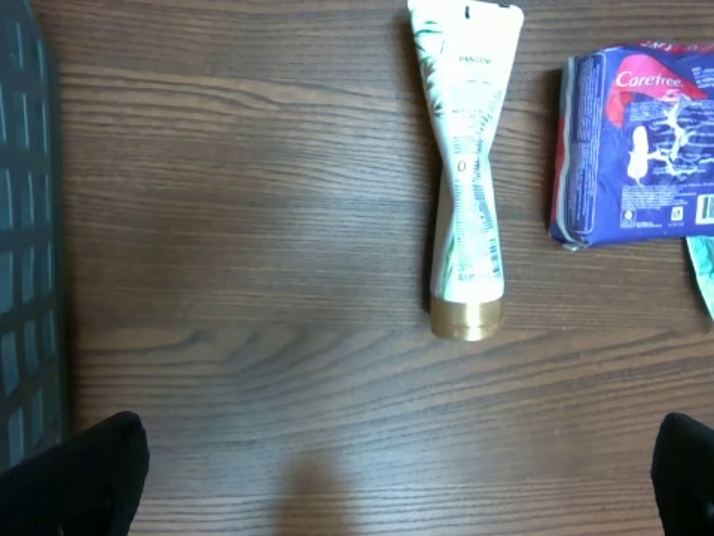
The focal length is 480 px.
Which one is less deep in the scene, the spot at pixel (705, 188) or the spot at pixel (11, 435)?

spot at pixel (11, 435)

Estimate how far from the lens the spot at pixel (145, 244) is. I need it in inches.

12.5

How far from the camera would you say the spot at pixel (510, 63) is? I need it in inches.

11.6

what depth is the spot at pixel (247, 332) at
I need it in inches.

13.1

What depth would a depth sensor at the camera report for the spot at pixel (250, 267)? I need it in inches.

12.9

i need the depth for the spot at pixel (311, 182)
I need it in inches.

12.7

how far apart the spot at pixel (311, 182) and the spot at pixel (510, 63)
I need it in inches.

5.8

